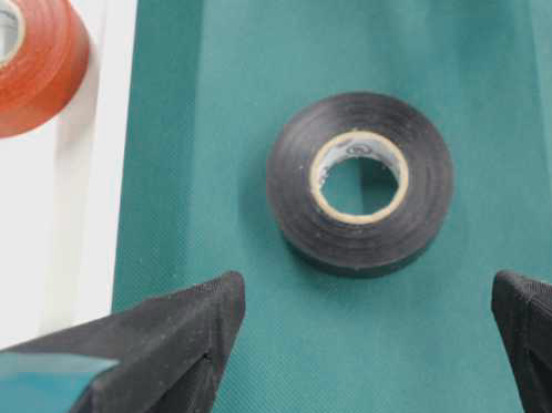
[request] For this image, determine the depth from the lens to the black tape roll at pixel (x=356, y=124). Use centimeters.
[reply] 26.7 cm
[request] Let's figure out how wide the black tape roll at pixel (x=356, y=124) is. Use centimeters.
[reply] 6.8 cm
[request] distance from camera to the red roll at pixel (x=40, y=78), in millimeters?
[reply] 273 mm
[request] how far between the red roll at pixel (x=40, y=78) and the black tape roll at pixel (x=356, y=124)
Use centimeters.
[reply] 12.4 cm
